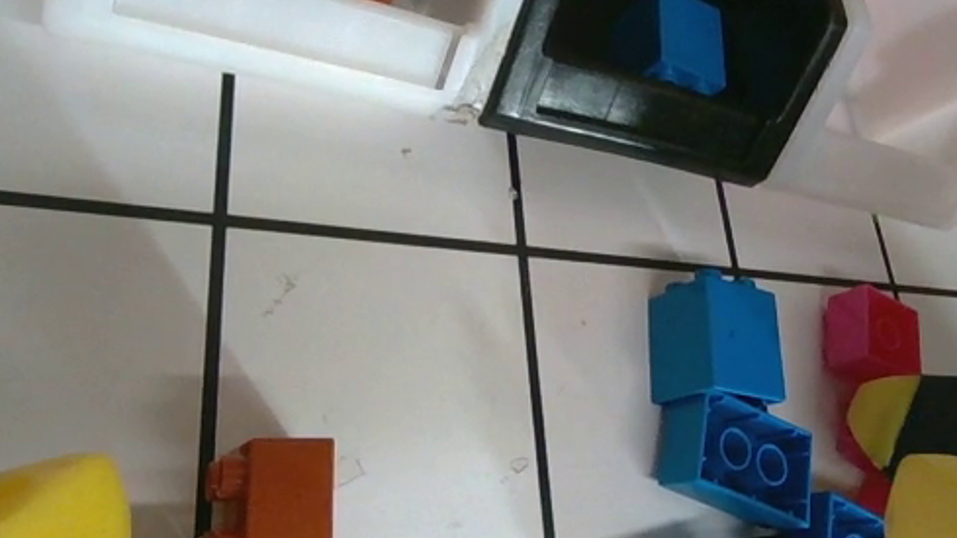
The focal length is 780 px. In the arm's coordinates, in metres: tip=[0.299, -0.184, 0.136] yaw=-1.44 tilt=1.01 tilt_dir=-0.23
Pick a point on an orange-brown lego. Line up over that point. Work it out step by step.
Orange-brown lego: pixel (273, 486)
Spot straight below the gripper: (286, 535)
Error right in the image ≈ -0.005 m
Error up in the image ≈ 0.010 m
Image right, in the arm's axes = (cos(yaw), sin(yaw)) = (cos(-1.44), sin(-1.44)) = (0.130, -0.991)
Image up, in the arm's axes = (-sin(yaw), cos(yaw)) = (0.991, 0.130)
Move = error right * image right + error up * image up = -0.005 * (0.130, -0.991) + 0.010 * (0.991, 0.130) = (0.009, 0.006) m
Goal = tip + move = (0.299, -0.184) + (0.009, 0.006) = (0.308, -0.178) m
Length of the move = sqrt(0.009^2 + 0.006^2) = 0.011 m
Lined up before moving (within 0.02 m)? 0.011 < 0.02, so yes
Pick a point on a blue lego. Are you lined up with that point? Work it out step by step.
Blue lego: pixel (729, 456)
Spot straight below the gripper: (286, 535)
Error right in the image ≈ 0.147 m
Error up in the image ≈ 0.030 m
Image right, in the arm's axes = (cos(yaw), sin(yaw)) = (cos(-1.44), sin(-1.44)) = (0.130, -0.991)
Image up, in the arm's axes = (-sin(yaw), cos(yaw)) = (0.991, 0.130)
Move = error right * image right + error up * image up = 0.147 * (0.130, -0.991) + 0.030 * (0.991, 0.130) = (0.049, -0.142) m
Goal = tip + move = (0.299, -0.184) + (0.049, -0.142) = (0.348, -0.326) m
Length of the move = sqrt(0.049^2 + (-0.142)^2) = 0.150 m
Lined up (within 0.02 m)? 0.150 >= 0.02, so no
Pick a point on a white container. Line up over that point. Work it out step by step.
White container: pixel (924, 98)
Spot straight below the gripper: (286, 535)
Error right in the image ≈ 0.272 m
Error up in the image ≈ 0.198 m
Image right, in the arm's axes = (cos(yaw), sin(yaw)) = (cos(-1.44), sin(-1.44)) = (0.130, -0.991)
Image up, in the arm's axes = (-sin(yaw), cos(yaw)) = (0.991, 0.130)
Move = error right * image right + error up * image up = 0.272 * (0.130, -0.991) + 0.198 * (0.991, 0.130) = (0.232, -0.244) m
Goal = tip + move = (0.299, -0.184) + (0.232, -0.244) = (0.531, -0.428) m
Length of the move = sqrt(0.232^2 + (-0.244)^2) = 0.337 m
Lined up before moving (within 0.02 m)? 0.337 >= 0.02, so no
